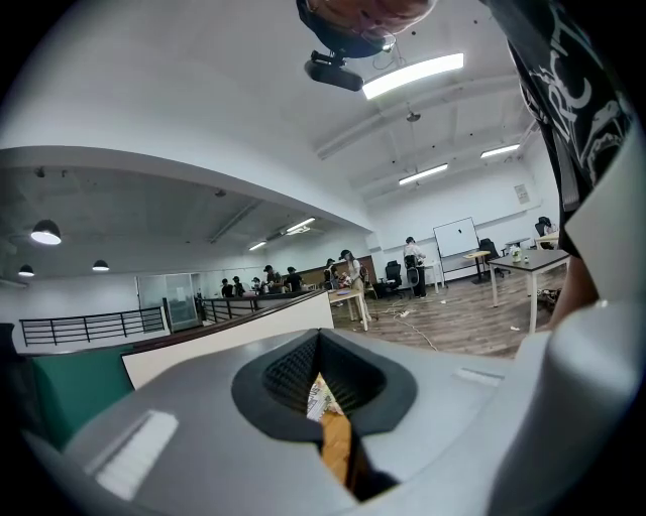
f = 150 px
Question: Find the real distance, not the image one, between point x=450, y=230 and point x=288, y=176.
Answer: Approx. 4.7 m

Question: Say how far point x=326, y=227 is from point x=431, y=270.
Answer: Approx. 3.7 m

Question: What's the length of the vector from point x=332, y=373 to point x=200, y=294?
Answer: Approx. 5.4 m

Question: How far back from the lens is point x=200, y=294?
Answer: Approx. 3.8 m

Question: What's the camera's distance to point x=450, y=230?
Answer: Approx. 3.8 m

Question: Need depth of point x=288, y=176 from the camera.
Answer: Approx. 1.8 m

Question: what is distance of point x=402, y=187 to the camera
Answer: Approx. 4.2 m

